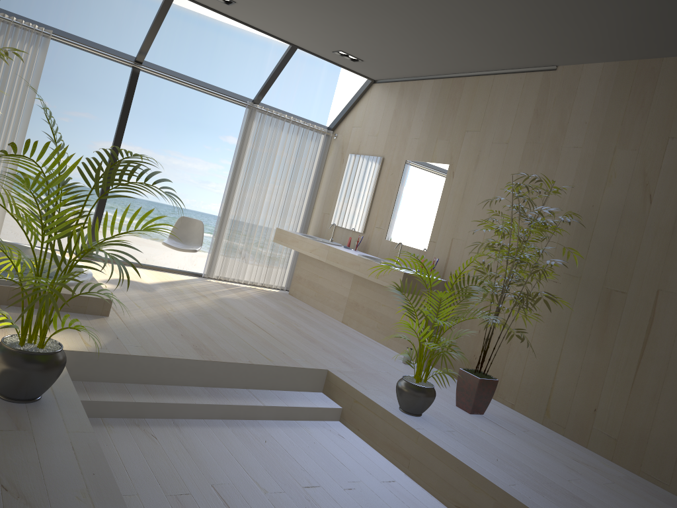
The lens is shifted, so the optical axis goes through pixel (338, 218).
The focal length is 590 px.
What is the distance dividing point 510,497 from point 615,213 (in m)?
2.22

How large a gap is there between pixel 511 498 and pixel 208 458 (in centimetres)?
152

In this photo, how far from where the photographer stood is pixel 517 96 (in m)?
5.11

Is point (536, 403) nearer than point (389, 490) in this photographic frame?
No

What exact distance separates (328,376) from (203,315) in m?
1.31

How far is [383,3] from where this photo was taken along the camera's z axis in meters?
4.47

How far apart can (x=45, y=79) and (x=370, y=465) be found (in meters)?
14.4

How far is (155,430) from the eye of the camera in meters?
3.15

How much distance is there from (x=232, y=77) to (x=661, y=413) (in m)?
14.9

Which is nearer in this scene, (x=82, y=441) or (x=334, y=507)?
(x=82, y=441)

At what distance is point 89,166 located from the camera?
15505 millimetres

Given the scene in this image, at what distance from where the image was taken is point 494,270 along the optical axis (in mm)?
4922

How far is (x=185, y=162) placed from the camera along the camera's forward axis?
16496 mm

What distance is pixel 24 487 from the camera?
74.4 inches

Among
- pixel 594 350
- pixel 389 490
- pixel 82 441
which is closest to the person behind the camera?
pixel 82 441

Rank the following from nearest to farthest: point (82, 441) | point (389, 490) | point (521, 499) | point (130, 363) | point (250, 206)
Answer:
point (82, 441), point (521, 499), point (389, 490), point (130, 363), point (250, 206)

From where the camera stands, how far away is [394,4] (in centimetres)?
444

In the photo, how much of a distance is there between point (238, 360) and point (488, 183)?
2679mm

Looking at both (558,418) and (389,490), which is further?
(558,418)

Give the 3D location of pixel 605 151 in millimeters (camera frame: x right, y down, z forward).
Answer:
(1974, -500, 4321)

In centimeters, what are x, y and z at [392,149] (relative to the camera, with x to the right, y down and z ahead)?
(59, -75, 639)

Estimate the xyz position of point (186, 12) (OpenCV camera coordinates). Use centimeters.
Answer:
(-417, -566, 1609)

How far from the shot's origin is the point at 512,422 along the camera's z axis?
4.15 m
